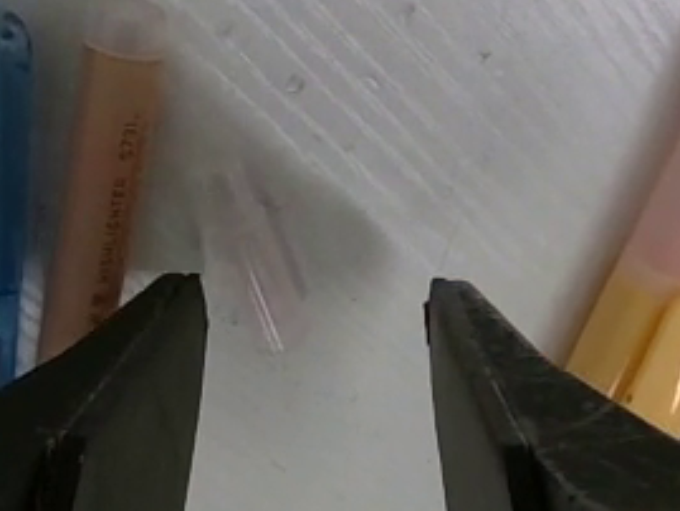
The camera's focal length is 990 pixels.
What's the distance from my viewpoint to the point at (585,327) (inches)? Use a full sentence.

The distance from the camera to the point at (585,327) is 6.9 inches.

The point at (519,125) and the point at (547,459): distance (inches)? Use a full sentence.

The actual distance between the point at (519,125) and the point at (547,459) is close to 3.4 inches.

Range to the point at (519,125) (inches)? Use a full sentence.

The point at (519,125) sits 6.2 inches from the camera.

